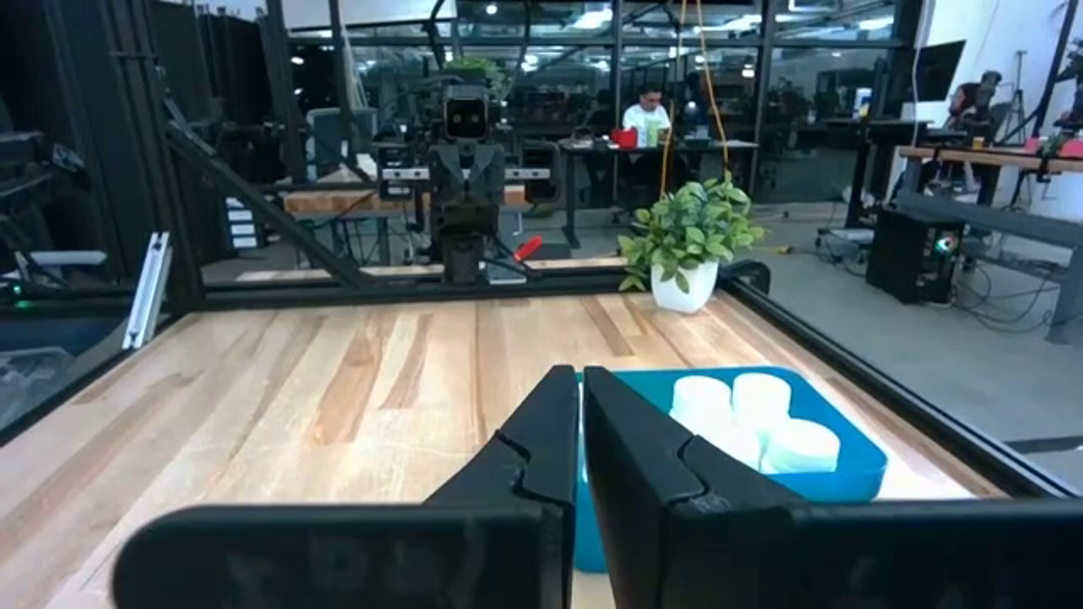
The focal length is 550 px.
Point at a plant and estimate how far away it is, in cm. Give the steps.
Position in the image: (694, 227)
Endpoints: (627, 269), (749, 204)
Size in pixels = √((749 − 627)² + (269 − 204)²) = 138 px
Actual size ≈ 16.7 cm
Depth = focal length × actual size / size in pixels = 550 × 16.7 / 138 = 66.6 cm
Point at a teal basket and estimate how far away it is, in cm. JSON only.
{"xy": [848, 484], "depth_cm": 29.7}
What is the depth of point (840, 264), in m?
3.838
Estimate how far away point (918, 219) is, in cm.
308.5
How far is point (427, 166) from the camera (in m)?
0.578
